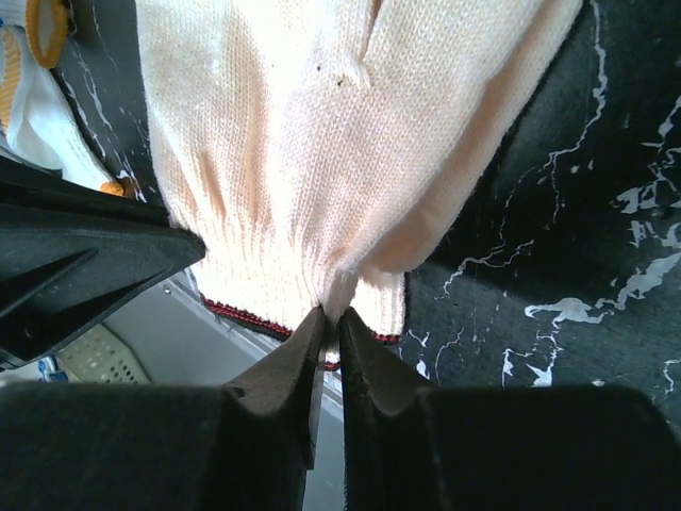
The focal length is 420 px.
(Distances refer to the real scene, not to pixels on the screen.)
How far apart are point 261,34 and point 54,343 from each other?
5.32 inches

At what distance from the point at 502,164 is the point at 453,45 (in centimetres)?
4.0

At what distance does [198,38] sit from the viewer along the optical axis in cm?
12.4

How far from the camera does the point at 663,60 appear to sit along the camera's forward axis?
0.083 meters

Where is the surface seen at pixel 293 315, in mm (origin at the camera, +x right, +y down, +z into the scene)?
(-18, 20, 153)

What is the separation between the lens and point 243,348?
1.096 feet

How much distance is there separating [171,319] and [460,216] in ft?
1.224

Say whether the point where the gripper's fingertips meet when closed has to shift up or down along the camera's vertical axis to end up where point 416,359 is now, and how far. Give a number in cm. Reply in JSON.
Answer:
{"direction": "down", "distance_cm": 2.7}

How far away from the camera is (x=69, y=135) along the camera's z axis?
30.1 cm

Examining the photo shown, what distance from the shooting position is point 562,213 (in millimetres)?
113

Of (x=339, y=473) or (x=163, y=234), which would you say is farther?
(x=339, y=473)

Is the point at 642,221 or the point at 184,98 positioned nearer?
the point at 642,221

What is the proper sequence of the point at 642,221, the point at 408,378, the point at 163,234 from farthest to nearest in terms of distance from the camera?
the point at 163,234 > the point at 642,221 > the point at 408,378

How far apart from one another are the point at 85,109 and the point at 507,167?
0.282 metres

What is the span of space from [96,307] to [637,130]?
0.180 meters

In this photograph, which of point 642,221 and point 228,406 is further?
point 642,221

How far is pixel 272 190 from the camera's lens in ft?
0.424

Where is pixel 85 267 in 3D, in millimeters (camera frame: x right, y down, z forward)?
(-92, 3, 149)

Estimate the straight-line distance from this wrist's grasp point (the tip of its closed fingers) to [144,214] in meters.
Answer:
0.079

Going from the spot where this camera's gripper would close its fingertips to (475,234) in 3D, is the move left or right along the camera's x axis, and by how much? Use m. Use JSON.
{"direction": "right", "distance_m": 0.046}

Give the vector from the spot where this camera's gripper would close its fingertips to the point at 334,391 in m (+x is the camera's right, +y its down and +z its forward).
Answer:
(-0.002, 0.065, 0.121)

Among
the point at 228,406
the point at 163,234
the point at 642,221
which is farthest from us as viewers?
the point at 163,234

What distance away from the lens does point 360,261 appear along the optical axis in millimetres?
125

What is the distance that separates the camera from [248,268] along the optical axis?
149 mm

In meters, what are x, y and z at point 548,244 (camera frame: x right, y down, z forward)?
(0.060, -0.005, 0.121)

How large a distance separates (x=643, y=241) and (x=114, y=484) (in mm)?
121

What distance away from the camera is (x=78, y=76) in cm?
25.7
